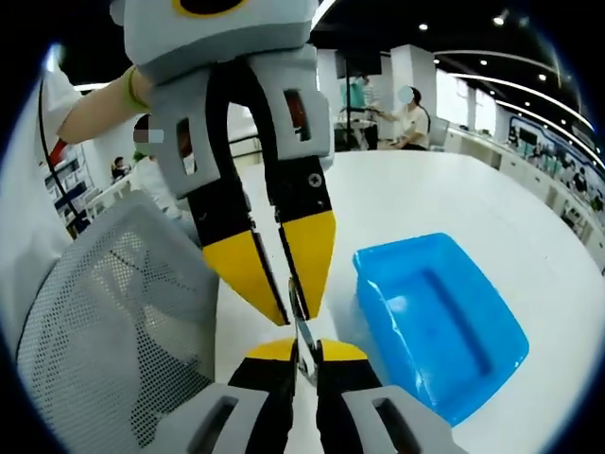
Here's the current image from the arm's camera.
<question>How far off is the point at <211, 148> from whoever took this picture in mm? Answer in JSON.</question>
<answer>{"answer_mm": 64}</answer>
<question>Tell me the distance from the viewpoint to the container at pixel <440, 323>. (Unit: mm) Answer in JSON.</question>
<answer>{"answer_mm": 158}</answer>
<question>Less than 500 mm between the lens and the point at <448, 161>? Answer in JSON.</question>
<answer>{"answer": false}</answer>
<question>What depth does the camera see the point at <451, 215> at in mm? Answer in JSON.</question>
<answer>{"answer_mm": 310}</answer>
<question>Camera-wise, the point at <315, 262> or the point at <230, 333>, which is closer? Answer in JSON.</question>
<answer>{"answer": "point at <315, 262>"}</answer>
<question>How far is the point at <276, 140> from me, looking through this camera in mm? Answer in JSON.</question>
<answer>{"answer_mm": 67}</answer>
